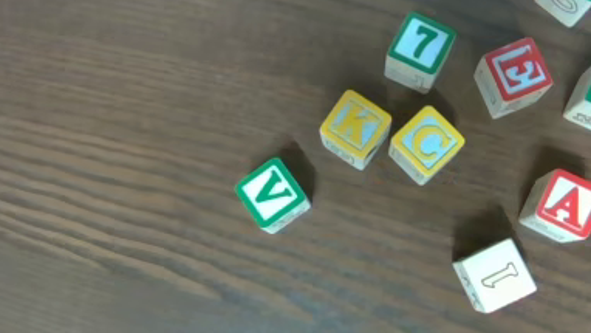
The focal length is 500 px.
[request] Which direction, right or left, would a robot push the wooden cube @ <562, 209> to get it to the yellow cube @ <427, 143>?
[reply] left
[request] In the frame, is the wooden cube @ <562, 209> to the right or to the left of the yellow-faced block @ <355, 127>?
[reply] right
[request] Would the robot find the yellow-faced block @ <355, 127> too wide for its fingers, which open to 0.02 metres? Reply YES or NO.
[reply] YES
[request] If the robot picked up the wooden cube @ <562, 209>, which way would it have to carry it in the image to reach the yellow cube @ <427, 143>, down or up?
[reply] up
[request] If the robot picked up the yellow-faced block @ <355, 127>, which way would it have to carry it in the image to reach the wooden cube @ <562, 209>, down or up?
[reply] down
